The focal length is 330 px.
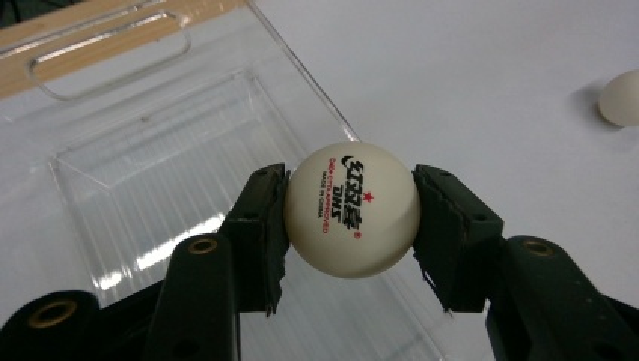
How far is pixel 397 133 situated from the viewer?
234mm

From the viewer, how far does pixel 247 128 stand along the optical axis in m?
0.230

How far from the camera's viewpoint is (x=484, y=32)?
0.274 metres

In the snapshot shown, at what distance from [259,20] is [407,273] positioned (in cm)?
22.5

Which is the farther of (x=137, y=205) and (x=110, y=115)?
(x=110, y=115)

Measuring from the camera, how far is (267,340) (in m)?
0.182

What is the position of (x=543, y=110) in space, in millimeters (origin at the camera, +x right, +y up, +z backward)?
(173, 54, -248)

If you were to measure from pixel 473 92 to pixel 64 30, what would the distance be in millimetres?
334

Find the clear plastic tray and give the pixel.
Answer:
[152,151]

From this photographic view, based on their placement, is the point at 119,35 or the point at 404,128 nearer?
the point at 404,128

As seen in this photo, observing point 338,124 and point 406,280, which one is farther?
point 338,124

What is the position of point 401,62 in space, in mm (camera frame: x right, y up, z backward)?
(66, 94, -258)

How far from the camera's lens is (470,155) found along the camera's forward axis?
231 mm

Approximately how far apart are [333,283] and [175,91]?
0.177 meters

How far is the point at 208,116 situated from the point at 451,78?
0.187 meters

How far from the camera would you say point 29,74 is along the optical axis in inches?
9.45

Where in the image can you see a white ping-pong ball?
(350, 208)

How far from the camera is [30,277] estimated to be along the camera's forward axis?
0.623 ft

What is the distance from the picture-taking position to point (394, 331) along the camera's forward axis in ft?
0.613
